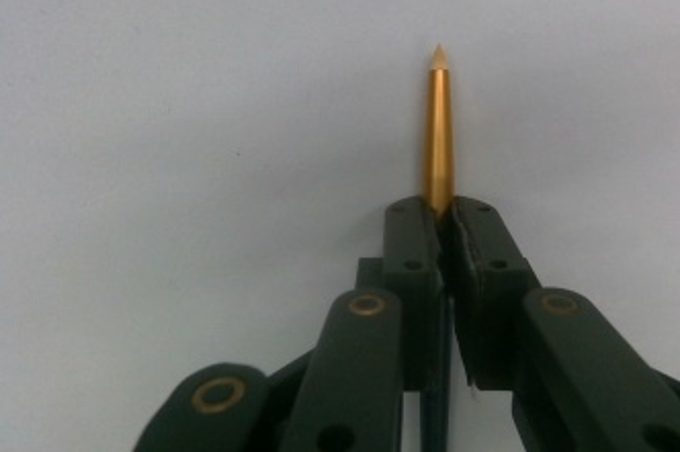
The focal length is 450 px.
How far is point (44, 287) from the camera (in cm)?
10.0
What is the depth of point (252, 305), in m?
0.105
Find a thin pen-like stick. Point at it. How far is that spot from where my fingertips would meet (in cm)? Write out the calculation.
Where the fingertips would meet: at (433, 236), depth ~ 11.4 cm
Thin pen-like stick: at (439, 123), depth ~ 9.9 cm
Ahead = object depth - fingertip depth = 9.9 - 11.4 = -1.5 cm
Right of the fingertips ~ 0.0 cm
Down from the fingertips ~ -2.6 cm
Total distance = sqrt(ahead**2 + right**2 + down**2) = sqrt((-1.5)**2 + 0.0**2 + (-2.6)**2) = 3.0 cm
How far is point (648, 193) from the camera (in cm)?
10.9
